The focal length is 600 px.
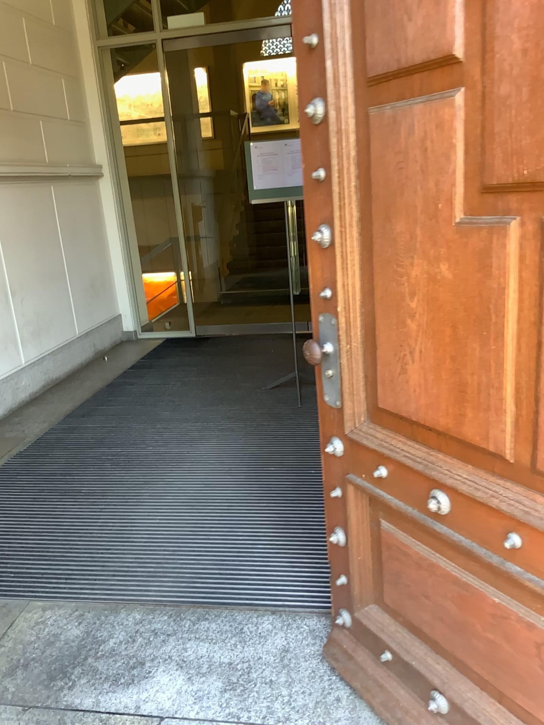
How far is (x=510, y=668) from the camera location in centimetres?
134

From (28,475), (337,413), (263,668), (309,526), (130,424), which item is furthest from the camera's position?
(130,424)

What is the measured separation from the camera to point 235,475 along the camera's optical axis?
3.28 metres

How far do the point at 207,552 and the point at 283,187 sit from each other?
8.47 feet

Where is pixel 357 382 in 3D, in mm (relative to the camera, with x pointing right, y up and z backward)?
(232, -75, -1616)

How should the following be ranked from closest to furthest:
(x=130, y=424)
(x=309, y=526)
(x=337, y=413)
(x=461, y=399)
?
(x=461, y=399), (x=337, y=413), (x=309, y=526), (x=130, y=424)

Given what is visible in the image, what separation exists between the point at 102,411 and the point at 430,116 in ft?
11.9

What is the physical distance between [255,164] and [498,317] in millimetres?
3244

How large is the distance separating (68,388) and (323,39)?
13.3ft

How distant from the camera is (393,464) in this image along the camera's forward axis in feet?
5.04

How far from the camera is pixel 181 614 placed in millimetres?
2227

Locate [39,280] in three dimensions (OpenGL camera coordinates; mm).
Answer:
(-1891, 607, -4914)

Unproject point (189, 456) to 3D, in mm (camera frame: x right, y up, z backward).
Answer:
(-478, -599, -3547)

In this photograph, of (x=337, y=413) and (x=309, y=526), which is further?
(x=309, y=526)

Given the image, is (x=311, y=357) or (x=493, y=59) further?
(x=311, y=357)

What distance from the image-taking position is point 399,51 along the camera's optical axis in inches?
48.3

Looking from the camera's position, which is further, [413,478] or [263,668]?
[263,668]

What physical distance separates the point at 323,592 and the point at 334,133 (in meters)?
1.66

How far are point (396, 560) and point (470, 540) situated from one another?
327mm

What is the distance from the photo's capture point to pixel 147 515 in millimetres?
2930

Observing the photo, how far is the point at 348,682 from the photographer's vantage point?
1.83 metres

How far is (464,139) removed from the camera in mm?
1143

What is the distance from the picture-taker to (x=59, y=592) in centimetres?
240
